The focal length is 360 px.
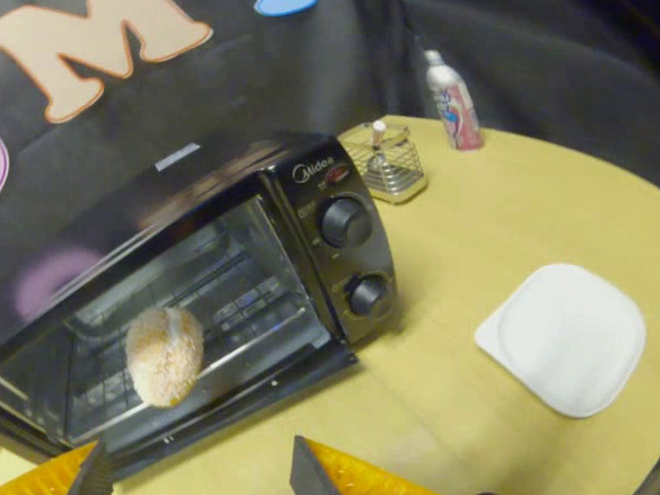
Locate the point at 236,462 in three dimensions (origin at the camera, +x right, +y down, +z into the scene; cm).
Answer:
(-6.0, 19.0, 22.9)

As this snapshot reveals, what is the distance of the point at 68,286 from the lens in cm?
15.8

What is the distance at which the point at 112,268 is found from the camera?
163 mm

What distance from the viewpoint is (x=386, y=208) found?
52.1 centimetres

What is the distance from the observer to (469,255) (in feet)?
1.270

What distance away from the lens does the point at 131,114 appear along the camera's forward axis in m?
0.548

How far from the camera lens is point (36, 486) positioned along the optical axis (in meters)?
0.059

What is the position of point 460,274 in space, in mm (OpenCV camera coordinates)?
(140, 26, 366)

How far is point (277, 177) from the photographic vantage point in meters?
0.196

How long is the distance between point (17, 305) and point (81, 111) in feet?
1.663

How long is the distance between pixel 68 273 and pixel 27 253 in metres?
0.553

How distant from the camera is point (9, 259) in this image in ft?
1.669

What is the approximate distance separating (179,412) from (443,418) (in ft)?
0.672

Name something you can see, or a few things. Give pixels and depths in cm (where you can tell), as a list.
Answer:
- white square plate (565, 335)
- small wire-framed container (386, 159)
- black toaster oven (260, 225)
- white bottle (450, 101): 55.3 cm

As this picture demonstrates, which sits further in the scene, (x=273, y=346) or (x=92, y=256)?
(x=273, y=346)

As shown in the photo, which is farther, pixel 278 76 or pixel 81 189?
pixel 278 76

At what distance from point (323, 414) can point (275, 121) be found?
0.632 metres

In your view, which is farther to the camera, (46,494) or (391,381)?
(391,381)
